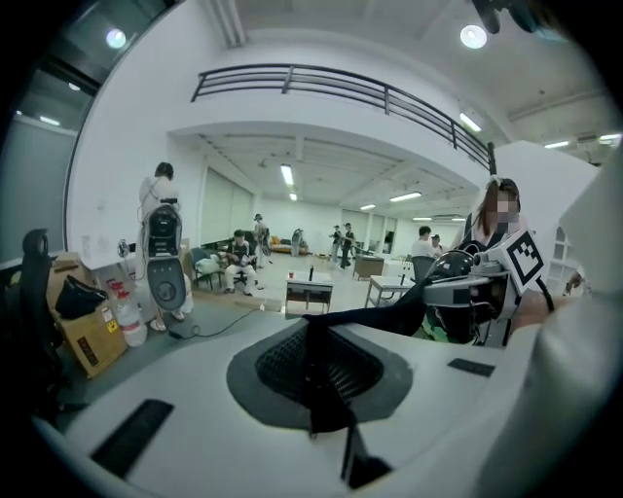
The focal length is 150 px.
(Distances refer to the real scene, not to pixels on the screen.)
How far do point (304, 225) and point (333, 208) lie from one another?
1.24 metres

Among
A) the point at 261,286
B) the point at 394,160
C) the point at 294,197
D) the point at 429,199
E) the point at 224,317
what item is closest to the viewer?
the point at 224,317

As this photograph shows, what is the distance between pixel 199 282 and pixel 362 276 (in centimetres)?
422.6

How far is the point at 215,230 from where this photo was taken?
3.43 meters

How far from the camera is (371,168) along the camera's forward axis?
9.575 feet

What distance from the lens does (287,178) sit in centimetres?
331.8

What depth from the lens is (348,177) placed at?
12.011 feet

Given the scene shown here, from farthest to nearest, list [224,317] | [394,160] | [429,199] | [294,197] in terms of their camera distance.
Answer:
[294,197] → [429,199] → [394,160] → [224,317]

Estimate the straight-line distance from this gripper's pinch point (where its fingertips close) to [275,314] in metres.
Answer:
1.91

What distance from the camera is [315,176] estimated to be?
3863mm

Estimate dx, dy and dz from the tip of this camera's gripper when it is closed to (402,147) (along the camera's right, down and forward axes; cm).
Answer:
(119.0, -139.6, 148.6)

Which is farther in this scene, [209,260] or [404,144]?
[209,260]

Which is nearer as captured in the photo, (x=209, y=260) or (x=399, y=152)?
(x=399, y=152)

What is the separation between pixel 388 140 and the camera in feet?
5.14

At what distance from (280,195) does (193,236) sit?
3.46m

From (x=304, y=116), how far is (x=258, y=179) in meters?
3.59

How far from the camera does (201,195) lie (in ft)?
8.18

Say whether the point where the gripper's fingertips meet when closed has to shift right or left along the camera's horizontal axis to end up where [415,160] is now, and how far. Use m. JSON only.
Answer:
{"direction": "right", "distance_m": 1.552}

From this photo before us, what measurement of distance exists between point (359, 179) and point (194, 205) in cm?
389.9

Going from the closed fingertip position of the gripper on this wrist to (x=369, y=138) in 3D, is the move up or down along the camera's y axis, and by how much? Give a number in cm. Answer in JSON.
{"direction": "up", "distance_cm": 143.7}

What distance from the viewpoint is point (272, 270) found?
13.527ft

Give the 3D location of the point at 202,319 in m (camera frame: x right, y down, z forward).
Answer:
(-1.256, 0.832, 1.341)

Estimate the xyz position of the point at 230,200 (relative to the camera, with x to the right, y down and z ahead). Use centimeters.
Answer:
(-252.3, -138.0, 401.1)

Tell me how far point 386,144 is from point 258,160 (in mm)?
2808

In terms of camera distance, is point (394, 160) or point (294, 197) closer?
point (394, 160)

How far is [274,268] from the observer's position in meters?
4.36

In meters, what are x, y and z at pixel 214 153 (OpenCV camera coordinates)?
(-2.115, -1.995, 2.489)
